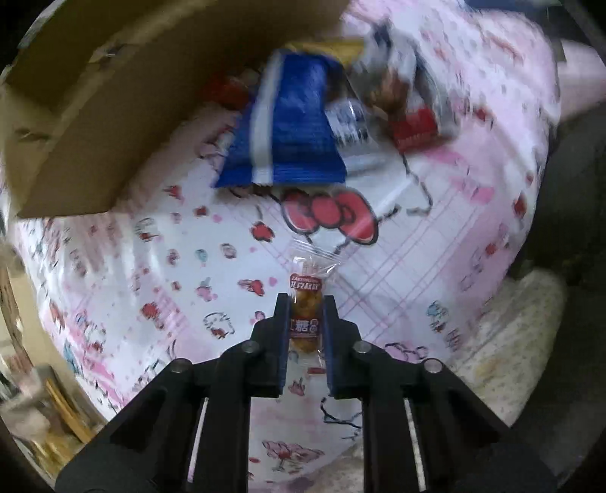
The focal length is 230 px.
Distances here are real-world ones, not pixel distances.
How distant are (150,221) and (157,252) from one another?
23mm

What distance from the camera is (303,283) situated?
0.120 metres

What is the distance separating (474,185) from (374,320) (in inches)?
4.58

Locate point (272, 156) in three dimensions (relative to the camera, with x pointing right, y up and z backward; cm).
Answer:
(-1.7, 4.6, -11.8)

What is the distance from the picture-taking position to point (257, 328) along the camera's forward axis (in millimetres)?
92

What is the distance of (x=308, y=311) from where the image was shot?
0.118 meters

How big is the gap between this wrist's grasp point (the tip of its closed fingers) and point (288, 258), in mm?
28

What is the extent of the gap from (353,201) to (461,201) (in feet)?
0.248

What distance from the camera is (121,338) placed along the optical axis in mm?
131

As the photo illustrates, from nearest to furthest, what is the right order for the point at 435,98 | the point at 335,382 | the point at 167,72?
the point at 335,382 → the point at 167,72 → the point at 435,98

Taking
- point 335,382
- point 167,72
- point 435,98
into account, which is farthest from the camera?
point 435,98

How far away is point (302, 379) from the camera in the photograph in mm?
125

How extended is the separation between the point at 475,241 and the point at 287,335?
134mm

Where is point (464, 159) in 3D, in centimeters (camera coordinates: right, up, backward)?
(11.5, 6.0, -13.1)

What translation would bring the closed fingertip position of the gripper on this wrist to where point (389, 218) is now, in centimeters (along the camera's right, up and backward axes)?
(5.1, 5.0, -0.1)

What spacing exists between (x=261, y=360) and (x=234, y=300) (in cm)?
6.4

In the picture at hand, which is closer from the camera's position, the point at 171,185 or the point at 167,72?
the point at 167,72

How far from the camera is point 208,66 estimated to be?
0.362 ft

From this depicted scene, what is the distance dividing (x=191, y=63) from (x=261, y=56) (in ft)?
0.238

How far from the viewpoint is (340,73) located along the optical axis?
11.2 centimetres

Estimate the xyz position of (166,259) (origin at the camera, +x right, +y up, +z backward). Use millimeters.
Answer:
(-91, -11, -135)

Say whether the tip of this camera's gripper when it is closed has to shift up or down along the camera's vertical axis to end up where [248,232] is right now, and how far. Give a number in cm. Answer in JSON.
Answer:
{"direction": "up", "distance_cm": 4.1}

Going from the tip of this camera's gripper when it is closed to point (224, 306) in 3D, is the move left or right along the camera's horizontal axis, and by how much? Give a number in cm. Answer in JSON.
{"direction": "left", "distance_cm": 4.8}

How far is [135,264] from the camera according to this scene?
13.5cm

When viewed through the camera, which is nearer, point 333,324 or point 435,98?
point 333,324

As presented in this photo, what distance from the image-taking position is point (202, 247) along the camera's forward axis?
0.444 feet
